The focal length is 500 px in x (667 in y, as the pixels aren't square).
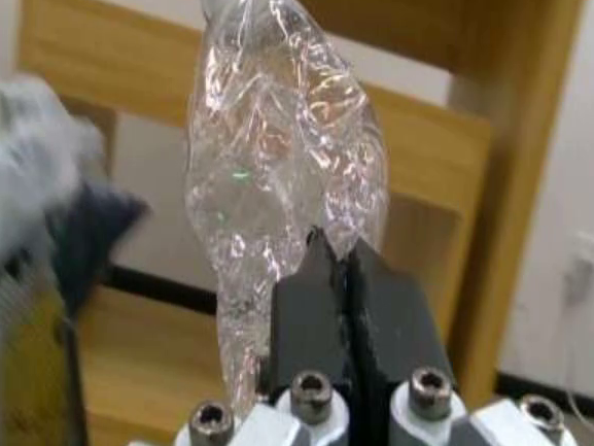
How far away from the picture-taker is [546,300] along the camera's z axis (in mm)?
1350

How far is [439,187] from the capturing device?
0.62 metres

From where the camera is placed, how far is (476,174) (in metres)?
0.62

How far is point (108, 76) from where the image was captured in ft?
1.95

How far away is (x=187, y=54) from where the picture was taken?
59.1cm

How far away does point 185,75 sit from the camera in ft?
1.95

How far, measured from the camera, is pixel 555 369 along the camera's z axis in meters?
1.38

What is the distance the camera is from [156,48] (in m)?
0.59
